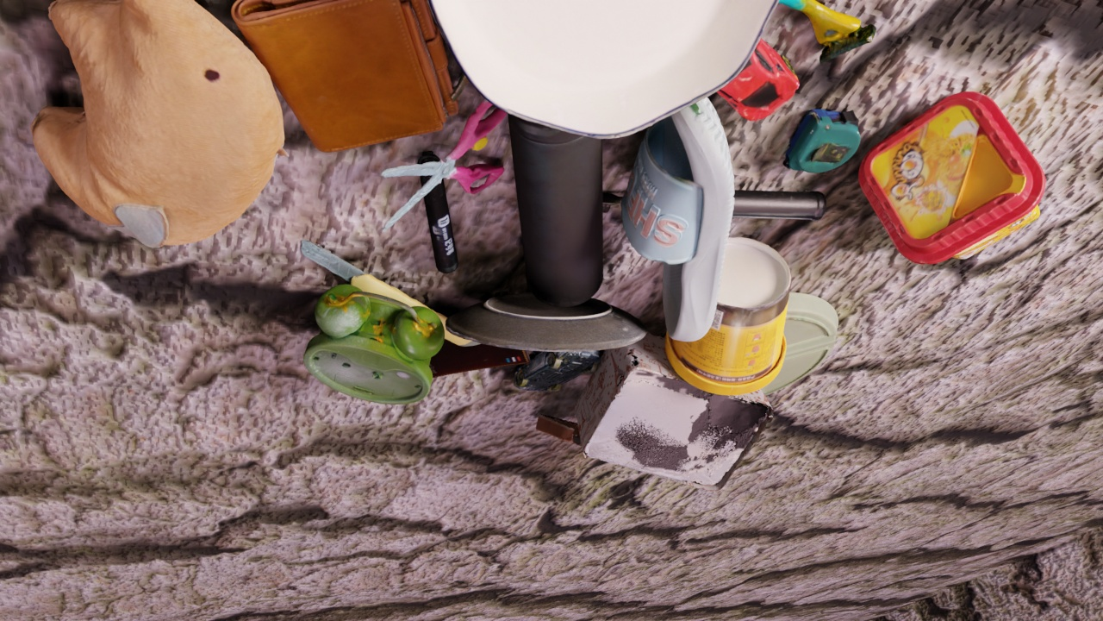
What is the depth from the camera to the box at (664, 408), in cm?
89.6
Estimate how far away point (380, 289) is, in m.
0.705
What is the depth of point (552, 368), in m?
0.843
